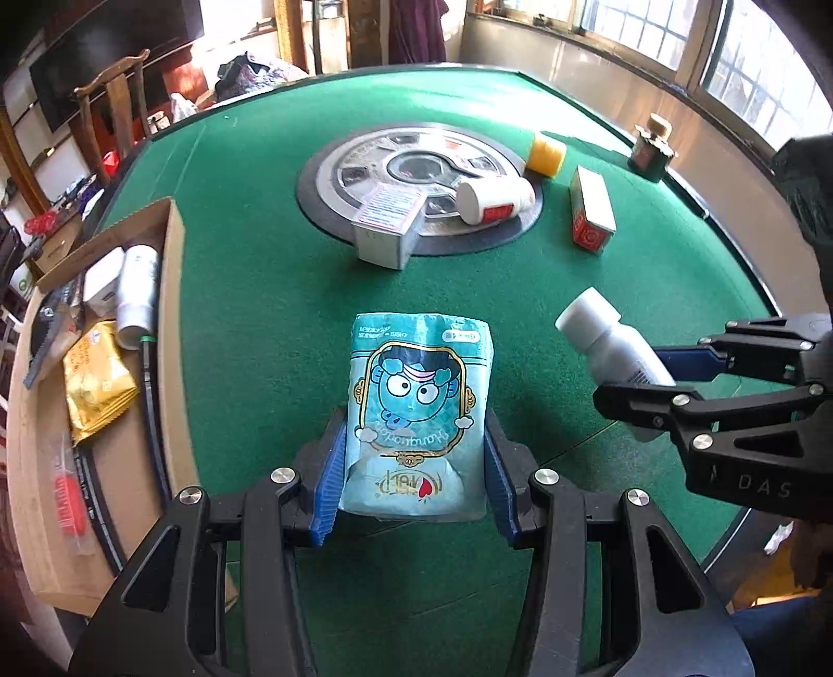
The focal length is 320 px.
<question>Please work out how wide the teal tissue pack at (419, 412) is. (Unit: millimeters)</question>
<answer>Around 47 mm</answer>
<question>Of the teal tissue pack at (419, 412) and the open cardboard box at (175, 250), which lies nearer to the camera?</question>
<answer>The teal tissue pack</answer>
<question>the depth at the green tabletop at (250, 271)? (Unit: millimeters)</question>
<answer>Around 208 mm</answer>
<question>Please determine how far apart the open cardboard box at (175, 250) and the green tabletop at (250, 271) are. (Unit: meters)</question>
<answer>Around 0.072 m</answer>
